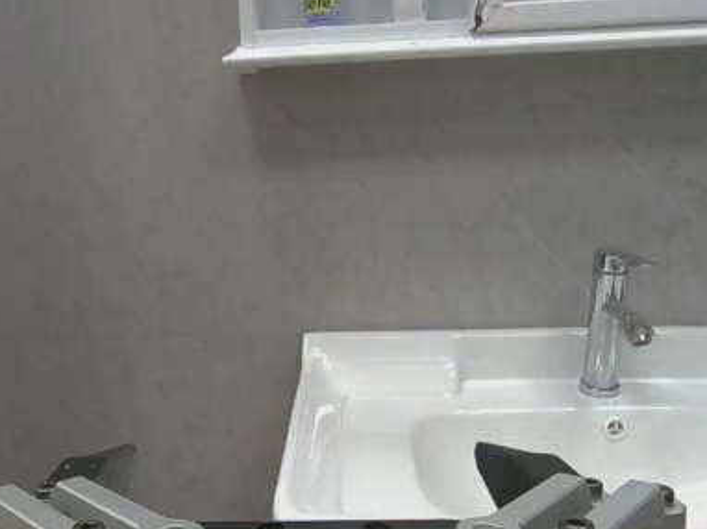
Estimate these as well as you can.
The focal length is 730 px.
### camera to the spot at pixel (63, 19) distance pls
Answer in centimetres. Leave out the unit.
96.6

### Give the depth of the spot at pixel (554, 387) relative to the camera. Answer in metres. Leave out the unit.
1.012

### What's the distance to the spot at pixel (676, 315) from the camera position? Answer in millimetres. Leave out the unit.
1053

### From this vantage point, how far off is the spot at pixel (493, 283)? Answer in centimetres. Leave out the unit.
104.1

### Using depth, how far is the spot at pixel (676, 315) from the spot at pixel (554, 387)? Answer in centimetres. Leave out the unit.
20.1

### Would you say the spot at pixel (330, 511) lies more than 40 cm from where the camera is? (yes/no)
yes

